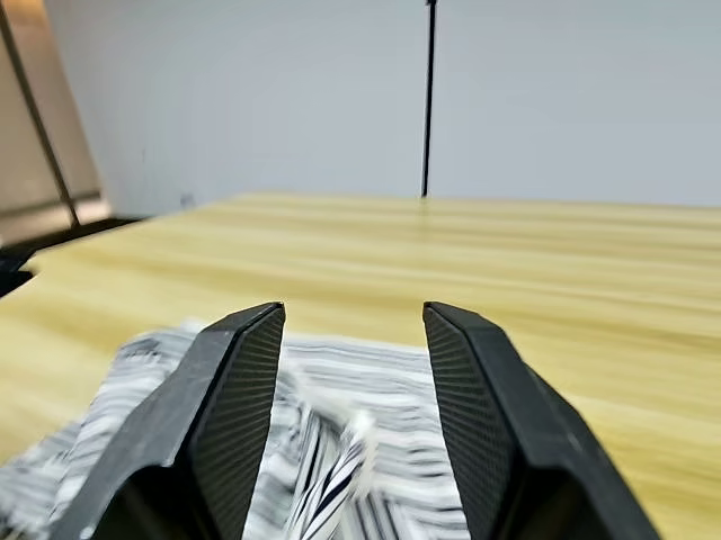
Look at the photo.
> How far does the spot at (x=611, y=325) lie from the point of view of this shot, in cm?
32.4 cm
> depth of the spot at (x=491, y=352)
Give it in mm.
67 mm
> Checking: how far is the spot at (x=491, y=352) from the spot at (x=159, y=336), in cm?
32.7 cm
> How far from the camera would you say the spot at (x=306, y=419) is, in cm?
20.7 cm
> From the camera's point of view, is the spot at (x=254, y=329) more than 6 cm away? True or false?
true
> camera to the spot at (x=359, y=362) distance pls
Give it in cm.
28.8 cm
